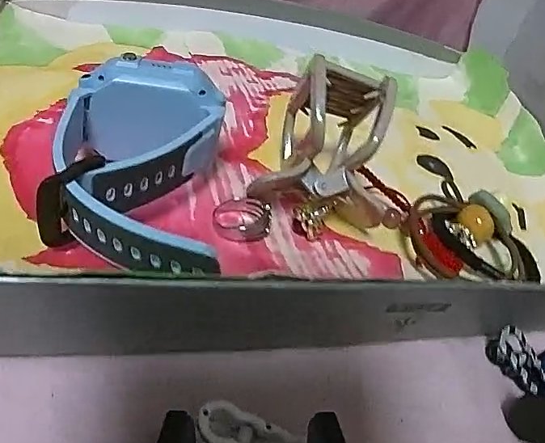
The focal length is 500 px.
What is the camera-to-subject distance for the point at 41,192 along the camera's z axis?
0.123 metres

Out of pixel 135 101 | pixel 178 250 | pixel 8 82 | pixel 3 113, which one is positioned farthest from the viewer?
pixel 8 82

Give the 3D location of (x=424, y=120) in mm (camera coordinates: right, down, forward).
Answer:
(99, -68, 310)

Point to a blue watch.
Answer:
[138,144]

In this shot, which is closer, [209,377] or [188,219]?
[209,377]

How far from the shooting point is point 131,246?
0.122m

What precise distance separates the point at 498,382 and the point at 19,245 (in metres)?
0.171

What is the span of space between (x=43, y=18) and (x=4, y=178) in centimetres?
15.5

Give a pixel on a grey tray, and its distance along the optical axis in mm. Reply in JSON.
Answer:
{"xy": [130, 317], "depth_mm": 115}

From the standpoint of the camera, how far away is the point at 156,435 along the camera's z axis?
11.7 centimetres

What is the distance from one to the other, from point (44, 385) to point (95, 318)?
2.8 centimetres

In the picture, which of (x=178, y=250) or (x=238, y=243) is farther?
(x=238, y=243)

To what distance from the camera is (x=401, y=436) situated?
0.137 m

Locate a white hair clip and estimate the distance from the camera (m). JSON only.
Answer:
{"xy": [251, 440], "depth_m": 0.119}

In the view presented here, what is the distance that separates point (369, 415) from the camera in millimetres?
139

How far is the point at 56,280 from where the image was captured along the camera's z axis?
0.324ft

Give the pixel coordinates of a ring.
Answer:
[241,221]

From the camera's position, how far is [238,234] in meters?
0.171

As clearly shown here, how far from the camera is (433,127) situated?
12.02 inches

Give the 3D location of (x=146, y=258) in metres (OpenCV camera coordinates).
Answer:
(-0.032, 0.009, 0.123)

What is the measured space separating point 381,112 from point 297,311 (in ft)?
0.238
